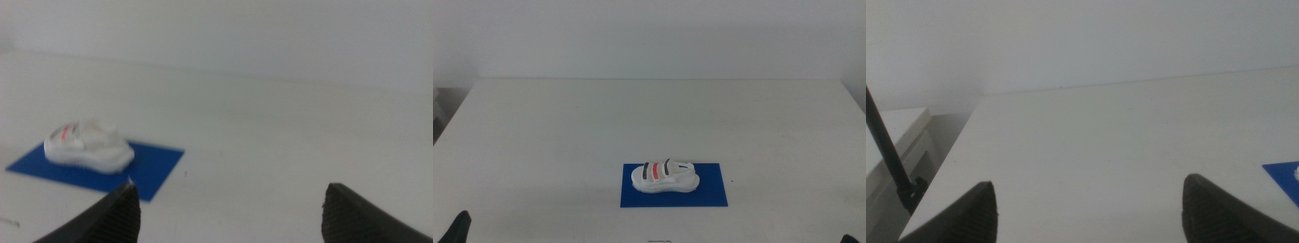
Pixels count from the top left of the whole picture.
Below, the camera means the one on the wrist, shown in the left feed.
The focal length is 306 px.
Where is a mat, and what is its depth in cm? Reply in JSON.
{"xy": [159, 162], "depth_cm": 39.4}
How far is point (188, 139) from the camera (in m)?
0.44
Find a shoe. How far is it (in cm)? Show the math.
Pixel: (88, 144)
Edge pixels: (49, 136), (134, 153)
Size in pixels = √((134 − 49)² + (153 − 136)²) = 87 px
True size ≈ 10.8 cm
Distance from the camera = focal length × true size ÷ size in pixels = 306 × 10.8 ÷ 87 = 38.0 cm
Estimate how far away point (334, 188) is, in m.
0.11
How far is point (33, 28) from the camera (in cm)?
76.5
